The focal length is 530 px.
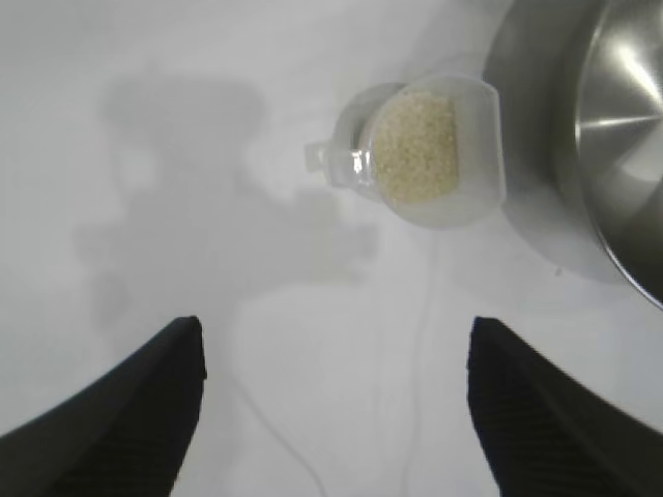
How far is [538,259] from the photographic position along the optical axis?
336 millimetres

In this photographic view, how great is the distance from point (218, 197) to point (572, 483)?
0.261 m

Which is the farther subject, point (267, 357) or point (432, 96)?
point (267, 357)

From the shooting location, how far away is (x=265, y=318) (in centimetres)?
32.2

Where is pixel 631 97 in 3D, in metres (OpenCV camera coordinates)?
(0.177, -0.083, 0.325)

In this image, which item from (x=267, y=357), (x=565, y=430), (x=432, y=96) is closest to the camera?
(x=565, y=430)

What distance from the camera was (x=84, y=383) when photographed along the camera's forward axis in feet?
1.036

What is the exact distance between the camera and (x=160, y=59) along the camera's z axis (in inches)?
11.38

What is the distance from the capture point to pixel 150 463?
0.276ft

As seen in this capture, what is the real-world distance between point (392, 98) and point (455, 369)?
0.573ft

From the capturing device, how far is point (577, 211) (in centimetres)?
26.7

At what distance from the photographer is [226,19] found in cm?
28.9

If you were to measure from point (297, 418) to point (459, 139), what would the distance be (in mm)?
195

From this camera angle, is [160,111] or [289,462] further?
[289,462]

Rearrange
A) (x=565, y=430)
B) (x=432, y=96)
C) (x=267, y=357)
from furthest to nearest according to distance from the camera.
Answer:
(x=267, y=357), (x=432, y=96), (x=565, y=430)

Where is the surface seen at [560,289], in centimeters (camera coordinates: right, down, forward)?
(14.1, 3.5, 34.1)

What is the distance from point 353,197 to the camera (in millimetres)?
315

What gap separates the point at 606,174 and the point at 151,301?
0.284 meters

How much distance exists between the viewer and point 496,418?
9.9cm

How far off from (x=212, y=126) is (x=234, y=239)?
65mm

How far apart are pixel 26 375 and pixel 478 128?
288 mm

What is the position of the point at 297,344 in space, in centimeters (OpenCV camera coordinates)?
(-2.5, 6.7, 32.7)

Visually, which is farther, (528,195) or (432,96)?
(528,195)
